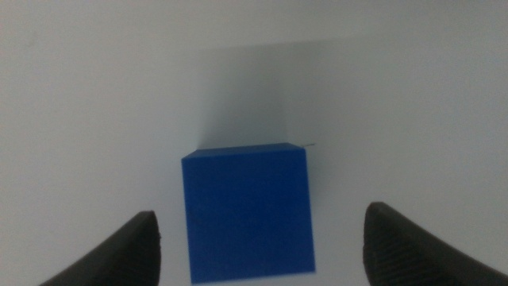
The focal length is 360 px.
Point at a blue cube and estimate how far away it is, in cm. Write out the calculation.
Position in the image: (246, 183)
Opposite edges: (186, 217), (310, 207)
Span in the image = √((310 − 186)² + (217 − 207)²) = 124 px
Real span ≈ 4.7 cm
Distance from the camera = focal length × real span / span in the image = 360 × 4.7 / 124 = 13.6 cm
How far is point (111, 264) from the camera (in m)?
0.084
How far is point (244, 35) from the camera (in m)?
0.184
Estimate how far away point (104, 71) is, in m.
0.180
